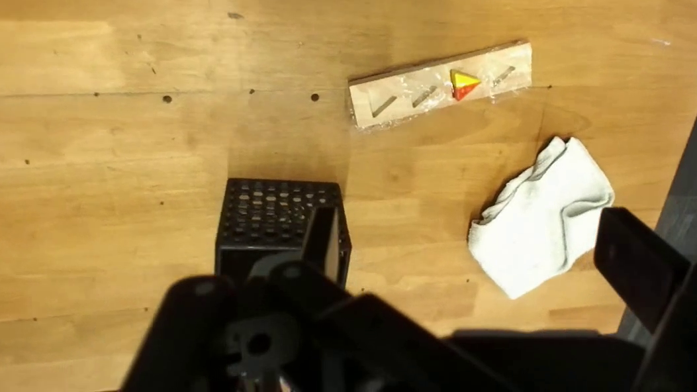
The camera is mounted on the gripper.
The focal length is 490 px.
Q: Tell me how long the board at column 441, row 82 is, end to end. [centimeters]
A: 21.7cm
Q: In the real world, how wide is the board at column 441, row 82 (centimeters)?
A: 5.4cm
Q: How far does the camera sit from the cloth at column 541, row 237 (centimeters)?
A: 69.5cm
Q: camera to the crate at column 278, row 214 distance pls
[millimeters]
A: 523mm
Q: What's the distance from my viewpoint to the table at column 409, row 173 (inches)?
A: 24.6in
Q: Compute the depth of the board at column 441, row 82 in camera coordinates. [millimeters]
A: 554mm
